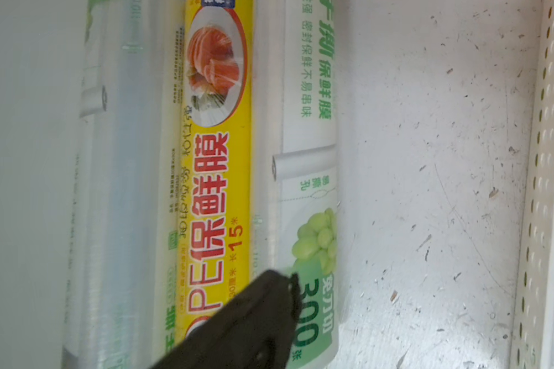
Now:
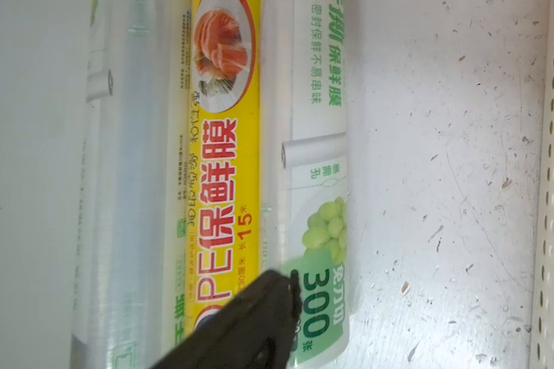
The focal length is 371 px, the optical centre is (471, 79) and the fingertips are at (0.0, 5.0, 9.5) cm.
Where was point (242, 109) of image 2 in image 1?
[234, 123]
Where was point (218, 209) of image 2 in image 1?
[210, 221]
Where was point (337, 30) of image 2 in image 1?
[327, 45]
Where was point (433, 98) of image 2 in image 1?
[421, 110]
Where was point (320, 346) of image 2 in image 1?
[309, 354]
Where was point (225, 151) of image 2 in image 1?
[216, 164]
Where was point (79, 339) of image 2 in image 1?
[70, 352]
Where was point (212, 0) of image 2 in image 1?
[204, 17]
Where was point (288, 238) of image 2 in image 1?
[278, 249]
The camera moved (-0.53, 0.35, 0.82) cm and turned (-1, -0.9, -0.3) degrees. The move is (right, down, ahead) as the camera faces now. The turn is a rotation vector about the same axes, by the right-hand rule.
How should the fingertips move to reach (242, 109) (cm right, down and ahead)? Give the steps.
In image 1: (234, 123)
Lens distortion: small
With the camera's turn undone = (234, 123) rotated by (1, 0.9, 0.3) degrees = (242, 115)
Parallax in y = 115 - 109 = 6 px, too small to triangulate
Depth ~ 21.3 cm
Right of the camera = (x - centre x) * depth / focal length = (242 - 471) * 21.3 / 371 = -13.1 cm
Down from the camera = (y - centre y) * depth / focal length = (109 - 79) * 21.3 / 371 = 1.7 cm
Offset = (right, down, depth) - fingertips = (-13.1, 1.7, 21.3) - (0.0, 5.0, 9.5) = (-13.1, -3.3, 11.8) cm
Would the fingertips close on that exact spot? no
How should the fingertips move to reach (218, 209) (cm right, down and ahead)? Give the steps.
In image 1: (210, 221)
Lens distortion: small
With the camera's turn undone = (210, 221) rotated by (1, 0.9, 0.3) degrees = (220, 211)
Parallax in x = 220 - 218 = 2 px, too small to triangulate
Depth ~ 20.2 cm
Right of the camera ~ -13.8 cm
Down from the camera ~ 6.7 cm
Offset = (right, down, depth) - fingertips = (-13.8, 6.7, 20.2) - (0.0, 5.0, 9.5) = (-13.8, 1.7, 10.7) cm
Would the fingertips close on that exact spot? no
